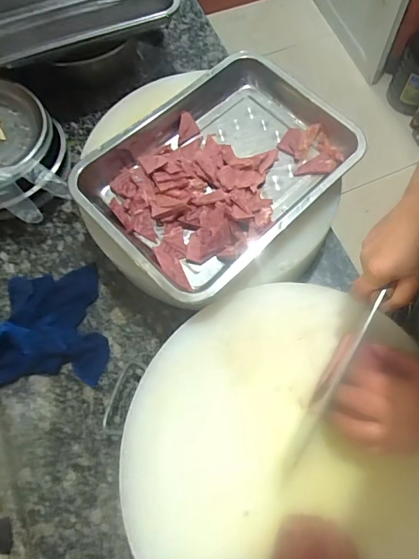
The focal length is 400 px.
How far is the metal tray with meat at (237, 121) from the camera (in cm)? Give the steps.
Opposite edges: (117, 269), (347, 120)
True size ≈ 38.0 cm
Apparent size = √((347 − 117)² + (269 − 120)²) = 274 px
Distance from the camera = focal length × true size ÷ apparent size = 400 × 38.0 ÷ 274 = 55.5 cm
